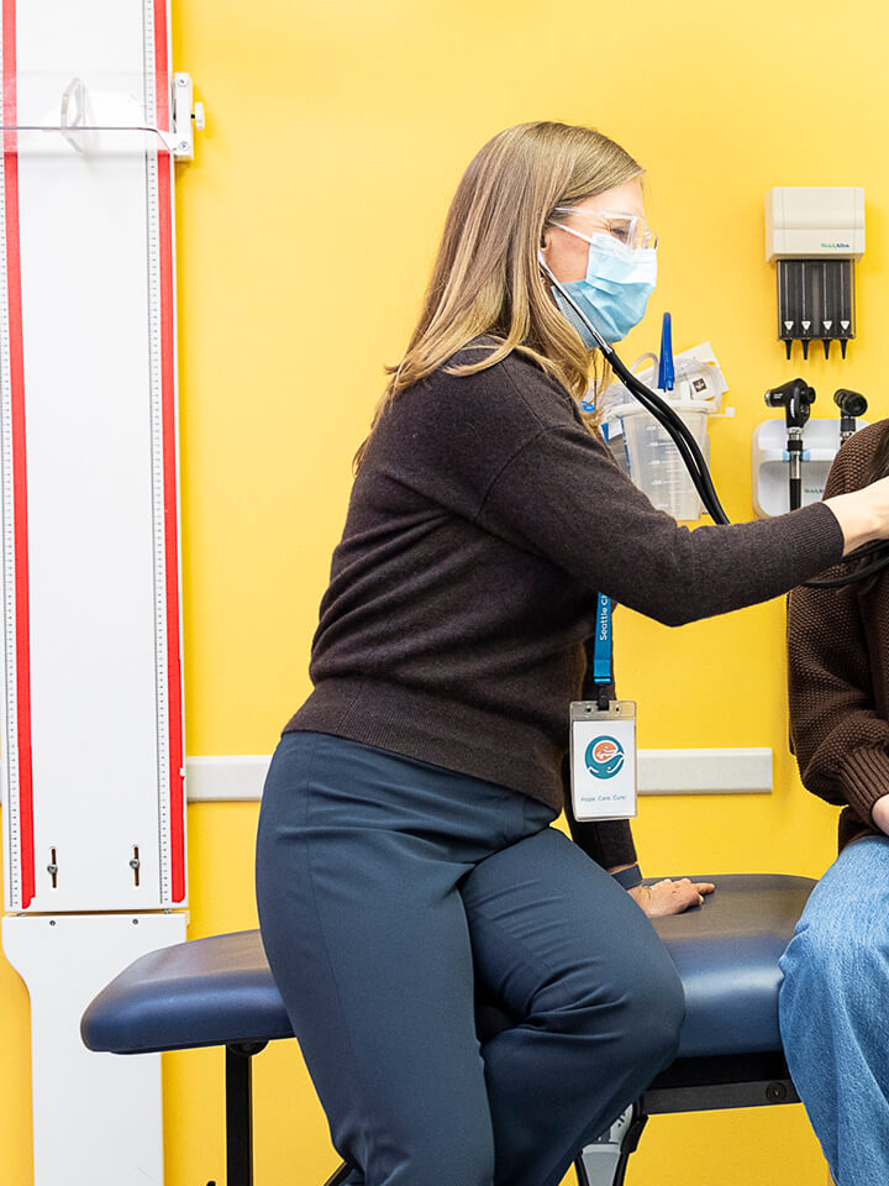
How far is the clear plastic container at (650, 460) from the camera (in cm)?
232.2
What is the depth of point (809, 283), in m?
2.367
